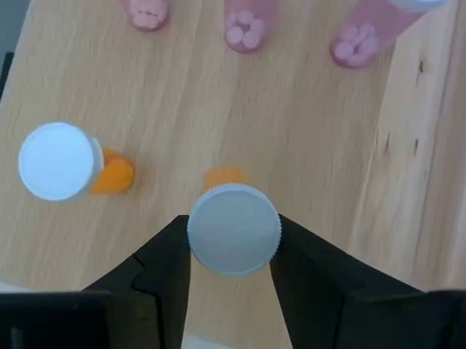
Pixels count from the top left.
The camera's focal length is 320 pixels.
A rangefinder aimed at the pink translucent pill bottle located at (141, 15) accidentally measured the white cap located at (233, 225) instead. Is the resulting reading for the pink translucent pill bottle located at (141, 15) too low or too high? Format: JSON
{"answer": "too low"}
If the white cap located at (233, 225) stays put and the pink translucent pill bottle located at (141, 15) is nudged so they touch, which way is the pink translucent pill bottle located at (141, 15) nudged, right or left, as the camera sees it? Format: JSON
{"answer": "right"}
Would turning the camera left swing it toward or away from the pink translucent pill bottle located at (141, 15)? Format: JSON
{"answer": "toward"}
